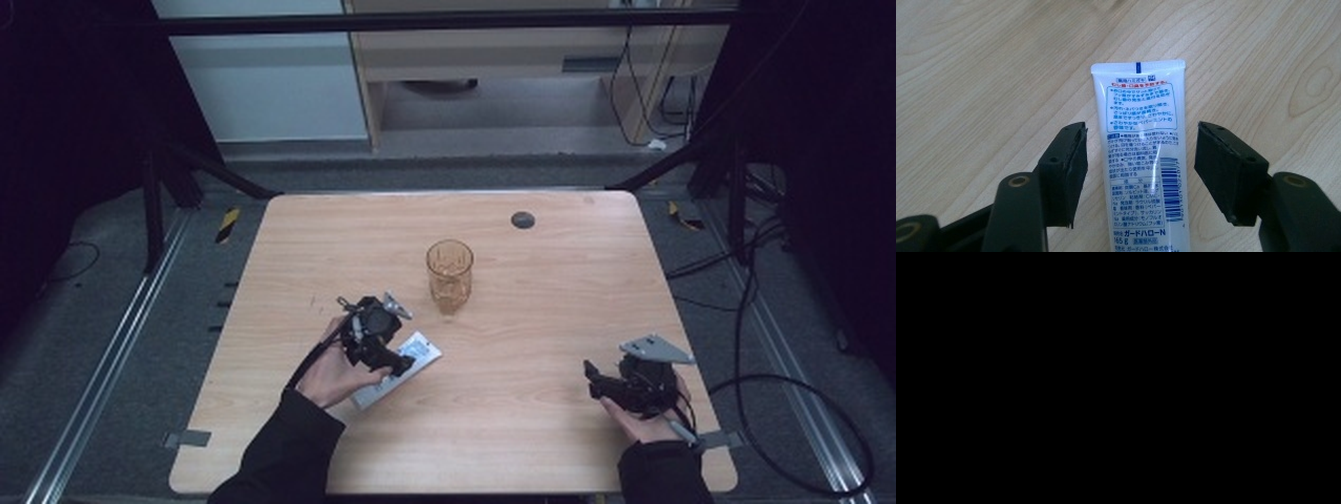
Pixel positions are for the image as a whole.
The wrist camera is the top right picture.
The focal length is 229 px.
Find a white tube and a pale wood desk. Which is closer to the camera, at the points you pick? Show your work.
White tube: pixel (1143, 152), depth ≈ 12.2 cm
Pale wood desk: pixel (975, 63), depth ≈ 16.0 cm
Compare the depths: 12.2 < 16.0
Closer: white tube
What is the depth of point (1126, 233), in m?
0.110
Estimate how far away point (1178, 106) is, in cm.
13.6
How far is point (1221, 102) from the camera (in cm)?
15.1
